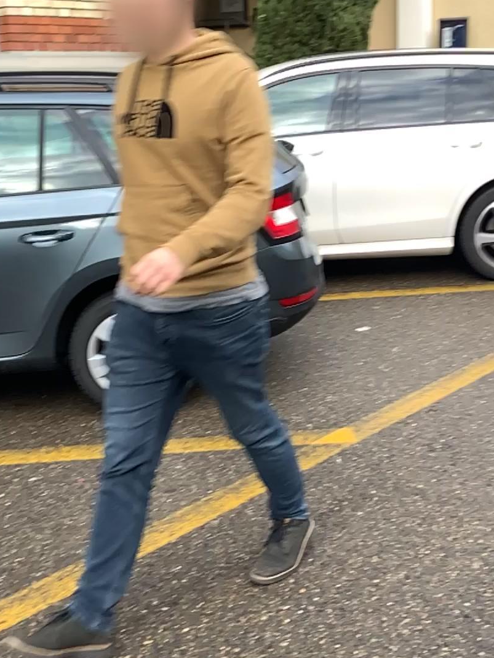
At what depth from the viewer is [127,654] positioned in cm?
269

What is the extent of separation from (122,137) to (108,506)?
0.98 meters

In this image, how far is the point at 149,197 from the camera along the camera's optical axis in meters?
2.53

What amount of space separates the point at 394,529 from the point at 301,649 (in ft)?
2.42

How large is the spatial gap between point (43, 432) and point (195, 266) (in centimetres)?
208

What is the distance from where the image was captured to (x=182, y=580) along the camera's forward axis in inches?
120

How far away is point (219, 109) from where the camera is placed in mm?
2435

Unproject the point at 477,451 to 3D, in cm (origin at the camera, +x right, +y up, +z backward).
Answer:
(91, -48, -386)

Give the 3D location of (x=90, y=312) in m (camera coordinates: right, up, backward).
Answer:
(-0.68, 0.07, -4.31)

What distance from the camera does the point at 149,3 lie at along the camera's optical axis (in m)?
2.44

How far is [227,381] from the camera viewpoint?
270 centimetres

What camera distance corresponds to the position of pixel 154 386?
8.77ft

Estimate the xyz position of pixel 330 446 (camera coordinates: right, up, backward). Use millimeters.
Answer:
(337, -477, -3985)

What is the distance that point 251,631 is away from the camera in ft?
9.10

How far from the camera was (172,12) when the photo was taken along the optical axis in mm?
2429
